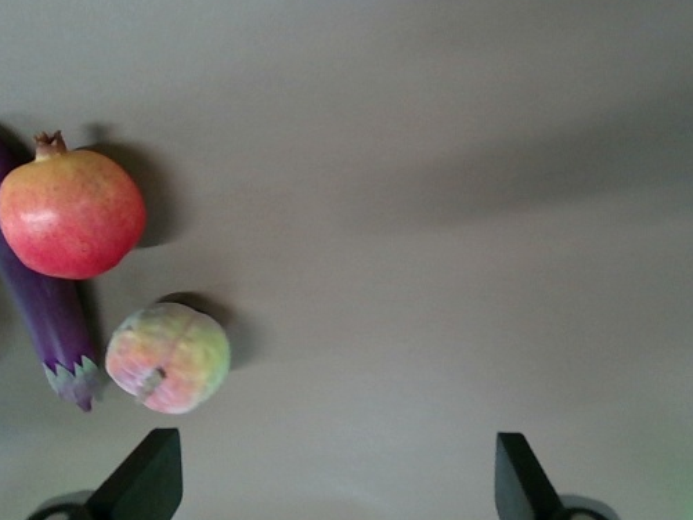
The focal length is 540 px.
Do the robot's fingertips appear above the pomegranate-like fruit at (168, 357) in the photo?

no

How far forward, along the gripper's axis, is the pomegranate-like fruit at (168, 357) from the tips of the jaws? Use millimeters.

183 millimeters

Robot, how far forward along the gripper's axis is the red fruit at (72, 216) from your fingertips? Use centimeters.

13.9 centimeters

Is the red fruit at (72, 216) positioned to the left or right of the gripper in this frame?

left

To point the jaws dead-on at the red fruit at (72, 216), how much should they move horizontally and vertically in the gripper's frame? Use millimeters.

left by 156 millimeters, then up by 63 millimeters

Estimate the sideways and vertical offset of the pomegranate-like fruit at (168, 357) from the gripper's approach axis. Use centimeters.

left by 12.5 centimeters, then down by 3.2 centimeters

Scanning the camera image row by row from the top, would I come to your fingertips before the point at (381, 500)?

yes

